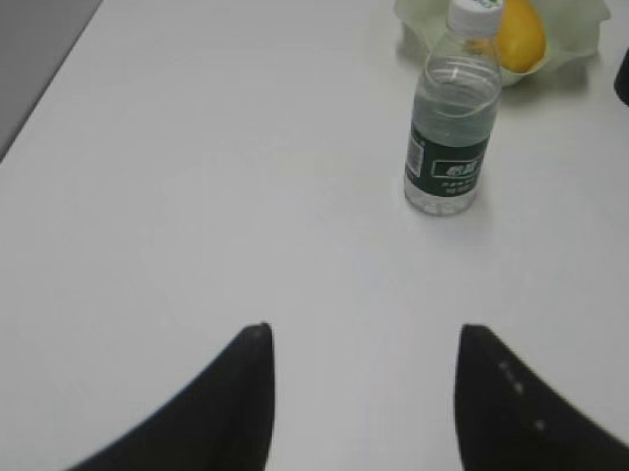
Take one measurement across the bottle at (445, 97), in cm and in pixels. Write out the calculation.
Actual size ≈ 5.6 cm
Edge pixels: (415, 91), (496, 109)
Size in pixels = sqrt((496 - 415)^2 + (109 - 91)^2) = 83 px
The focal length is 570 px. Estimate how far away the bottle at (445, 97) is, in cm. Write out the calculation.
Depth = focal length * actual size / size in pixels = 570 * 5.6 / 83 = 38.5 cm
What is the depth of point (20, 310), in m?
0.391
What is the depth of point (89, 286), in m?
0.405
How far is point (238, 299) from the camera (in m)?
0.401
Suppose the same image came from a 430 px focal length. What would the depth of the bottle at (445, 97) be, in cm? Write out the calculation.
Depth = focal length * actual size / size in pixels = 430 * 5.6 / 83 = 29.0 cm
